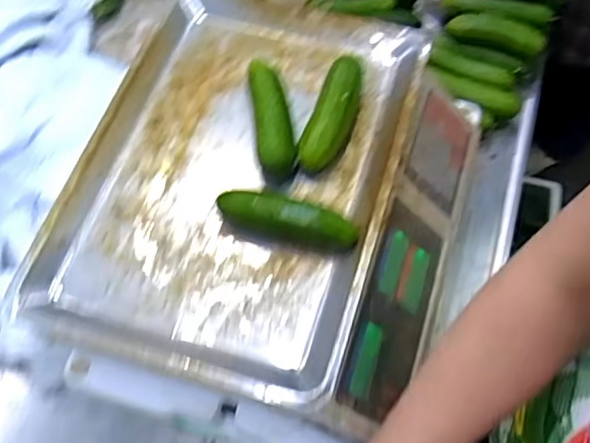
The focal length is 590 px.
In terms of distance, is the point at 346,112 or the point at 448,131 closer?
the point at 346,112

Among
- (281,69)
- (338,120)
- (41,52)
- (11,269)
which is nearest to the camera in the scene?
(338,120)

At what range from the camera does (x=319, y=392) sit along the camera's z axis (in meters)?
0.40

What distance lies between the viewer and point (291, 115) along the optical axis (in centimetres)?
51.5

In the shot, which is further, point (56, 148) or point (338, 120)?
point (56, 148)

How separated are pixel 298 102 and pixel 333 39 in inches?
2.92

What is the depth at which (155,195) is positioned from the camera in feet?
1.58

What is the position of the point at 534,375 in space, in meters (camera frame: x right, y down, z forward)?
(0.149, 0.096, 0.364)

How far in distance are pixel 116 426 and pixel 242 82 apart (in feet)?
1.13

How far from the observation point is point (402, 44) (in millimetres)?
529

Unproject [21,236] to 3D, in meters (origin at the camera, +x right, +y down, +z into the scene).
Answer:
(-0.282, 0.016, 0.623)

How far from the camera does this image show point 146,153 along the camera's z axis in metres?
0.50

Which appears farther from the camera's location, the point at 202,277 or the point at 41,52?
the point at 41,52

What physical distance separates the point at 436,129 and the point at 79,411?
0.43 meters

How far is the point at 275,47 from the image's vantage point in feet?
1.79

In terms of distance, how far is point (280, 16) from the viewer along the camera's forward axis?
22.23 inches

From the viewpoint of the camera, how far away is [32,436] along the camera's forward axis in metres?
0.56

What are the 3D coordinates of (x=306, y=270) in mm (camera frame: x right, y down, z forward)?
(9, 37, 446)

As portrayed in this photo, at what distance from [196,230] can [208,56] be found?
182 mm

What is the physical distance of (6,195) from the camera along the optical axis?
2.075 feet

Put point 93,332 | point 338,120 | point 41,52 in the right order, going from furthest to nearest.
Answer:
point 41,52 → point 338,120 → point 93,332

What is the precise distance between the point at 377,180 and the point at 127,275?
20.5 cm

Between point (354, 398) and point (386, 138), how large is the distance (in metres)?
0.21
